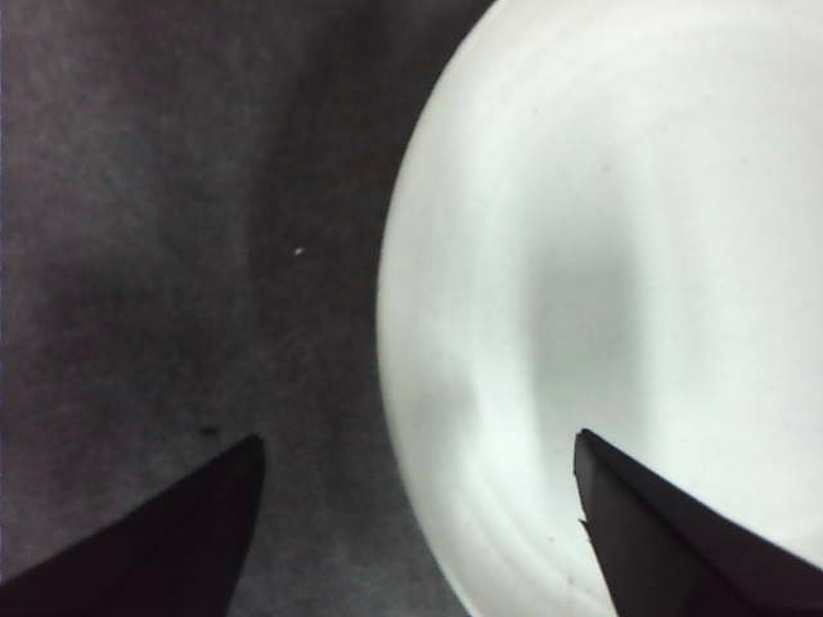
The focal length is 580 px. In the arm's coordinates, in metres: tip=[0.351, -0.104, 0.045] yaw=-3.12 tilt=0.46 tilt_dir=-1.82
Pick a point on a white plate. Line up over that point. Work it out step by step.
White plate: pixel (643, 257)
Where the gripper would land: (424, 448)
Gap right in the image ≈ 0.058 m
Gap up in the image ≈ 0.045 m
Image right, in the arm's axes = (cos(yaw), sin(yaw)) = (cos(-3.12), sin(-3.12)) = (-1.000, -0.022)
Image up, in the arm's axes = (-sin(yaw), cos(yaw)) = (0.022, -1.000)
Move = gap right × image right + gap up × image up = 0.058 × (-1.000, -0.022) + 0.045 × (0.022, -1.000) = (-0.057, -0.046) m
New position = tip + move = (0.351, -0.104) + (-0.057, -0.046) = (0.294, -0.150) m
Distance to move = √((-0.057)² + (-0.046)²) = 0.073 m
Lined up already (within 0.02 m)? 0.073 ≥ 0.02, so no
